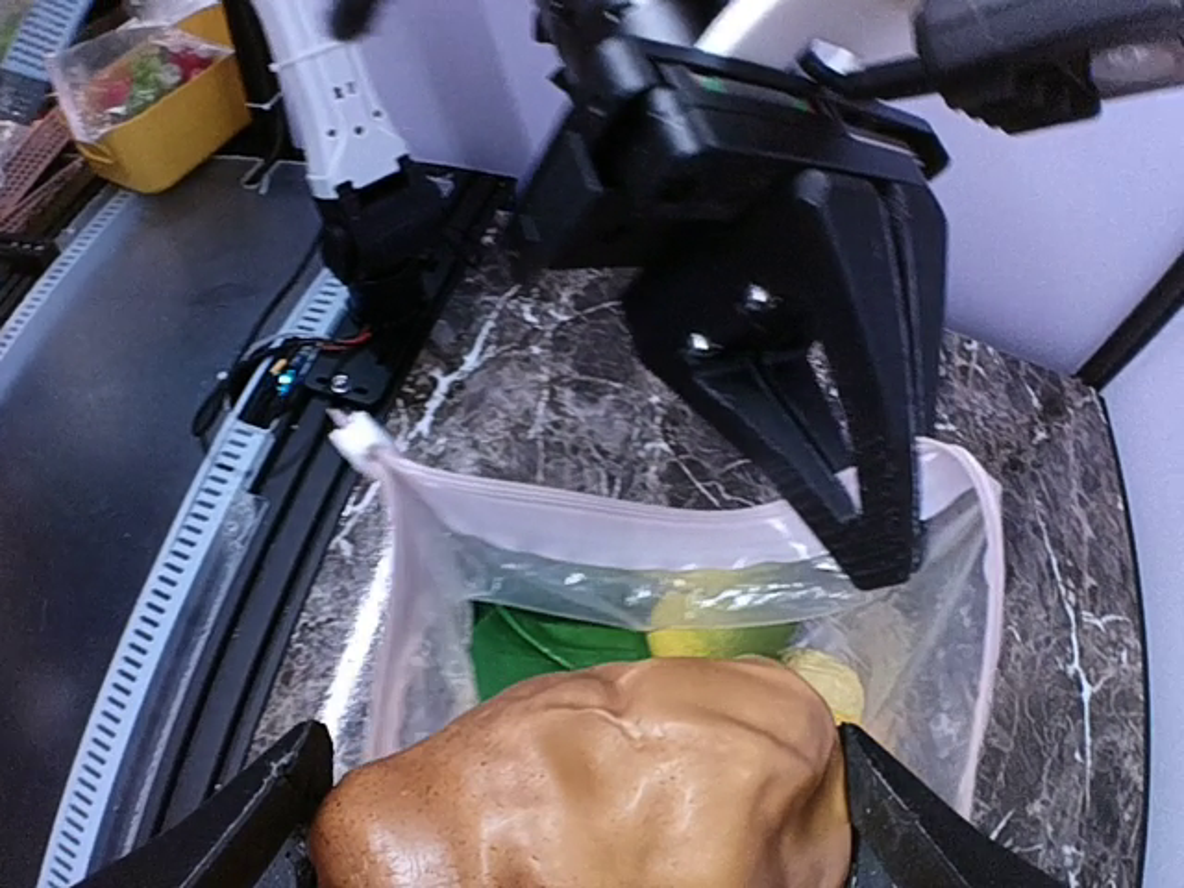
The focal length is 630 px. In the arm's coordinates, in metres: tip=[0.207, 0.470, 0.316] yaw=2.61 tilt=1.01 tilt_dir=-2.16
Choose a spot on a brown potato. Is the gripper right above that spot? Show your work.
Brown potato: at (592, 777)
Going straight down, the gripper lands at: (577, 766)
Gap right in the image ≈ 0.000 m
Gap up in the image ≈ -0.004 m
Image right, in the arm's axes = (cos(yaw), sin(yaw)) = (cos(2.61), sin(2.61)) = (-0.862, 0.507)
Image up, in the arm's axes = (-sin(yaw), cos(yaw)) = (-0.507, -0.862)
Move = gap right × image right + gap up × image up = 0.000 × (-0.862, 0.507) + (-0.004) × (-0.507, -0.862) = (0.002, 0.003) m
Target = tip + move = (0.207, 0.470) + (0.002, 0.003) = (0.209, 0.473) m
Length of the move = √(0.002² + 0.003²) = 0.004 m
Lined up (within 0.02 m)? 0.004 < 0.02, so yes
